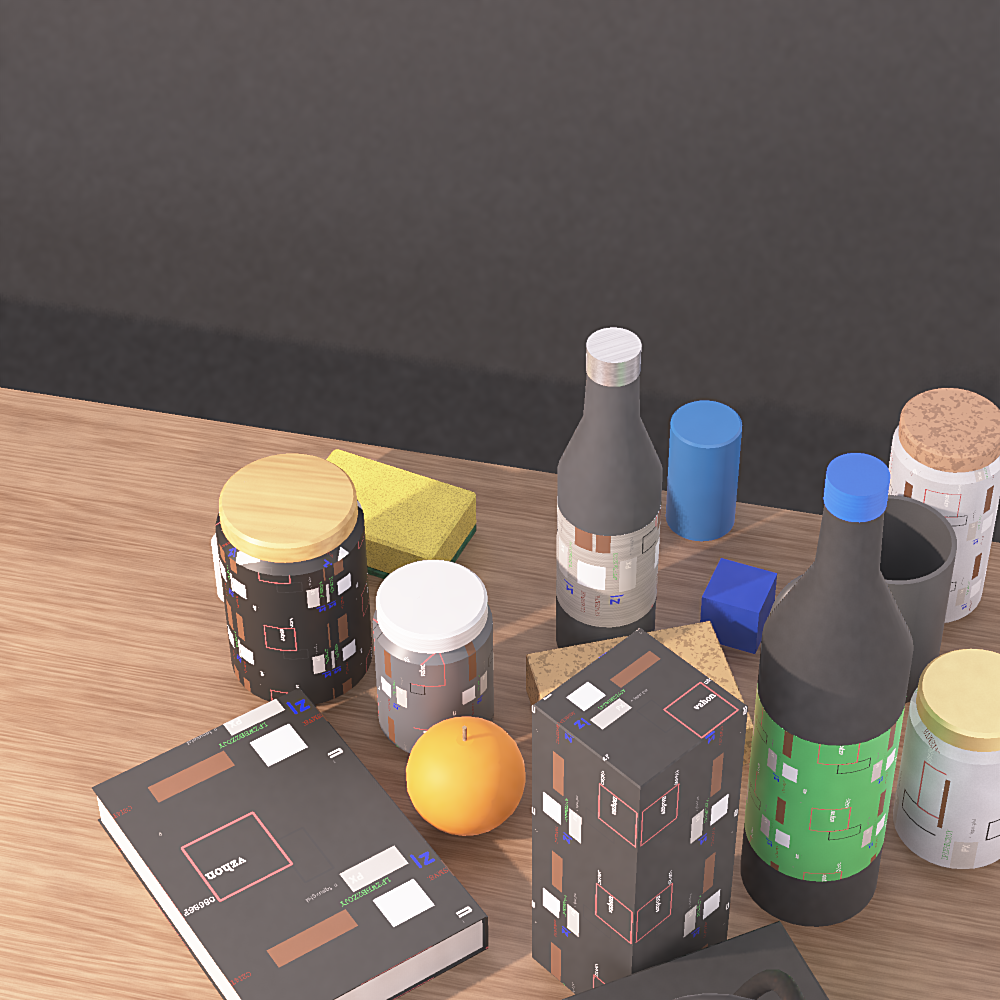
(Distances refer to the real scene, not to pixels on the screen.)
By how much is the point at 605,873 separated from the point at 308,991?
0.178 metres

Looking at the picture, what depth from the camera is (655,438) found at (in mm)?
2007

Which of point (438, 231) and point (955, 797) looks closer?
point (955, 797)

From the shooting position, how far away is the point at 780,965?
1.250 m

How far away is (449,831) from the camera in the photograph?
1.372 meters

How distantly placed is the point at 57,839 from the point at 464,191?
68.5 centimetres

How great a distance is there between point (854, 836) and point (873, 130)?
0.642 meters

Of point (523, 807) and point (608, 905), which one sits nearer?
point (608, 905)

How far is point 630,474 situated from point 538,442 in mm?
660

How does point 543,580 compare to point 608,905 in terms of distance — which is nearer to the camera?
point 608,905

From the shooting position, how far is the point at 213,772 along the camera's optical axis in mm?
1391

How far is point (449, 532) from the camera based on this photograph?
5.006 feet

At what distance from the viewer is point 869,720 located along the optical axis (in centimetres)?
123.4

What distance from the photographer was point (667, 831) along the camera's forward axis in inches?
47.17

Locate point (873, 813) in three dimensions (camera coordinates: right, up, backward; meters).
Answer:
(0.195, -0.164, -1.293)

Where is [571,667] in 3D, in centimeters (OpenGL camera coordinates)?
(4.2, -9.8, -144.2)

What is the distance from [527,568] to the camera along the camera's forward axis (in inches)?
60.94
